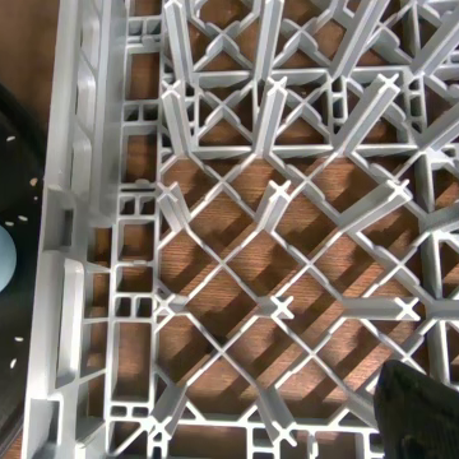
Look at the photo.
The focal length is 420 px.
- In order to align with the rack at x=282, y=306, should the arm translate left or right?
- right
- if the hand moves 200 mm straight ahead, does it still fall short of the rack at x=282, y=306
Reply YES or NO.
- NO
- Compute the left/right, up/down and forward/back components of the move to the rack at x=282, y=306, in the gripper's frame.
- right: 61 mm, down: 70 mm, forward: 128 mm
